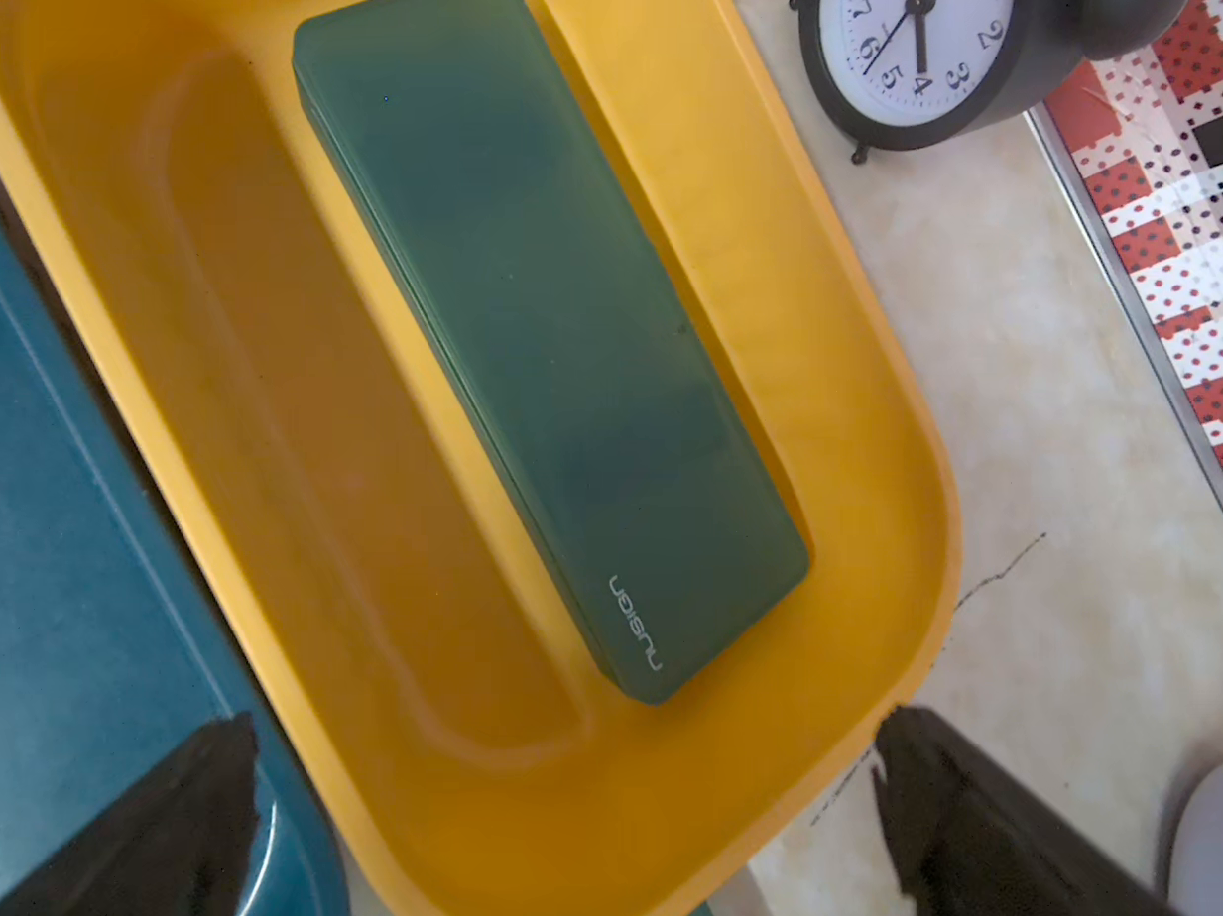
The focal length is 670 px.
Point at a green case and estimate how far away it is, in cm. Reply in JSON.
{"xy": [438, 100], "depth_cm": 18.8}
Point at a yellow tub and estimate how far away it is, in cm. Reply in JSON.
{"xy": [545, 811], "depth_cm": 16.8}
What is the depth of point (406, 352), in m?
0.199
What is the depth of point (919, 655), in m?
0.169
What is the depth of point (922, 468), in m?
0.181
